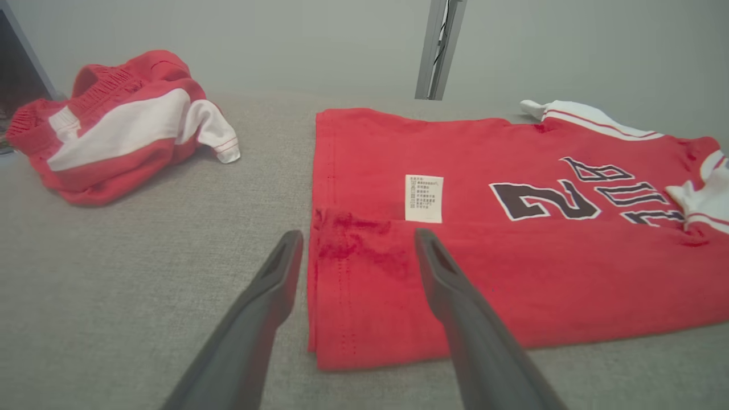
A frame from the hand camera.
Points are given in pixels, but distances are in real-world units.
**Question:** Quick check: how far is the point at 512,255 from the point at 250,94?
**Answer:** 36.4 centimetres

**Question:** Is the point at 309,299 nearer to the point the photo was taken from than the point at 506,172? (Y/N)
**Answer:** Y

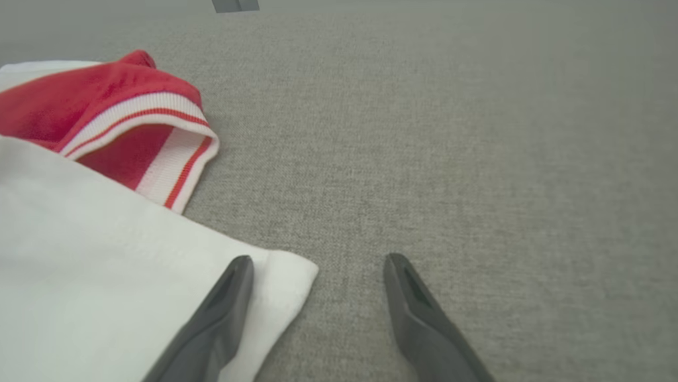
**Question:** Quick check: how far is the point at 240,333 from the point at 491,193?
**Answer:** 8.9 centimetres

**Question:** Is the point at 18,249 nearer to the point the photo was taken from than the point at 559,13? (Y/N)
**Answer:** Y

